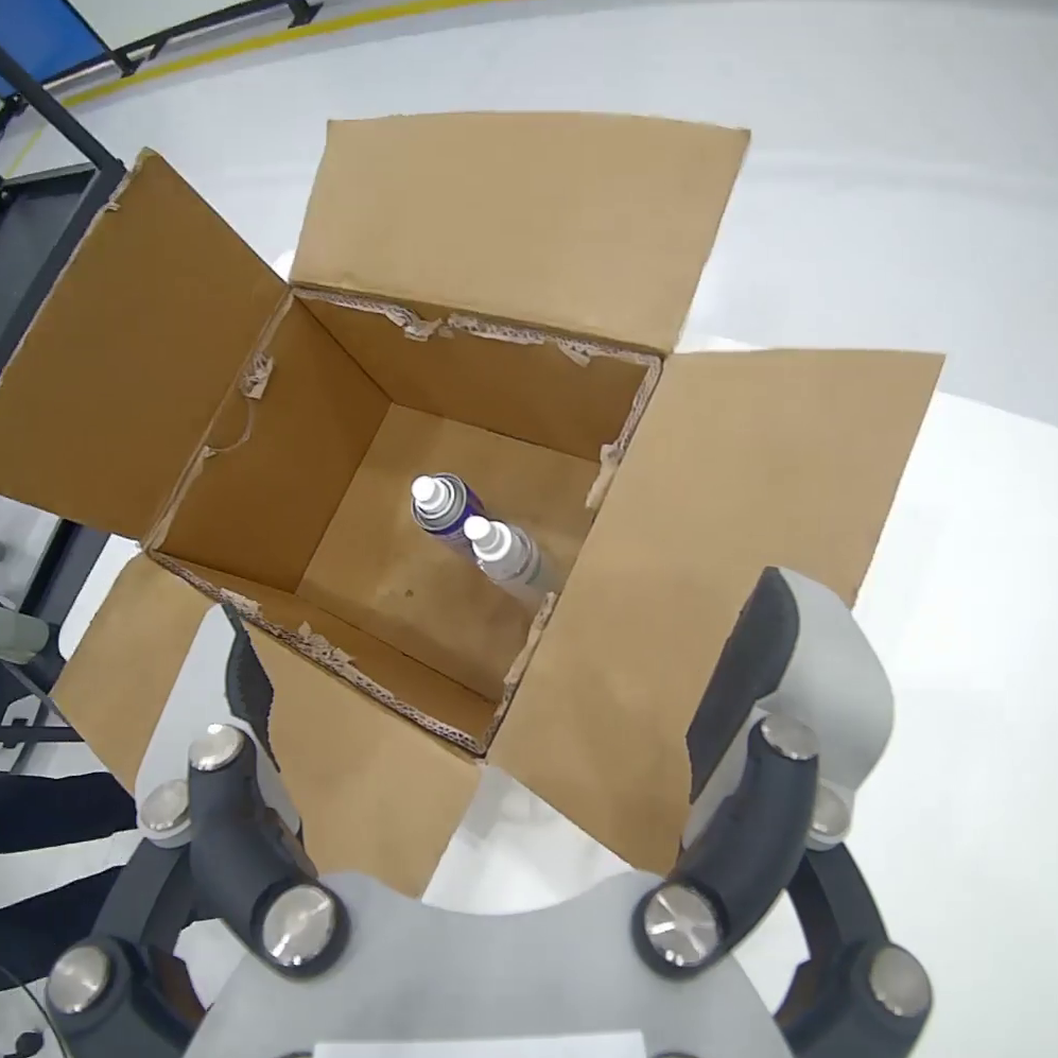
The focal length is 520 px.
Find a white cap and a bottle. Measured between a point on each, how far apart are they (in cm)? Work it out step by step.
White cap: at (432, 496), depth: about 34.6 cm
Bottle: at (508, 554), depth: about 31.7 cm
Offset in the image plane: about 6.5 cm
Depth offset = 34.6 - 31.7 = 2.9 cm
Straight-line distance = sqrt(offset in the image plane^2 + depth offset^2) = sqrt(6.5^2 + 2.9^2) = 7.1 cm
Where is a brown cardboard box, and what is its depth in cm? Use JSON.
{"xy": [484, 309], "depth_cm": 31.5}
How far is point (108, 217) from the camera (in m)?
0.311
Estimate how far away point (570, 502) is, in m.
0.436
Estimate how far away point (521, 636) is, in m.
0.419
